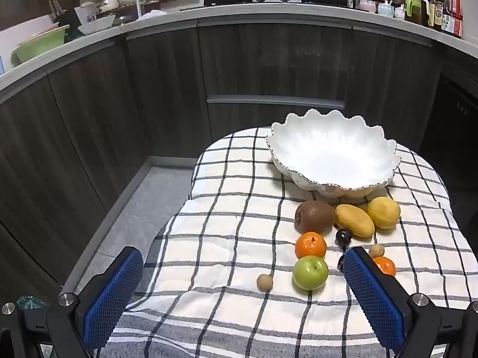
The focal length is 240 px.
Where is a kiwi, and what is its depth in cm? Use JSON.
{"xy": [313, 216], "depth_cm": 36.3}
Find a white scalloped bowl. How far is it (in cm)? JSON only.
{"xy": [335, 155], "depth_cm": 54.3}
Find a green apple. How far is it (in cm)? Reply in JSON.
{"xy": [310, 272], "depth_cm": 28.8}
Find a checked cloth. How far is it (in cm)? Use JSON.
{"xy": [202, 347], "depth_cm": 25.0}
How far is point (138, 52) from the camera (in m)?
0.915
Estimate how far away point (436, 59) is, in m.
0.669
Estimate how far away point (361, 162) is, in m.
0.516
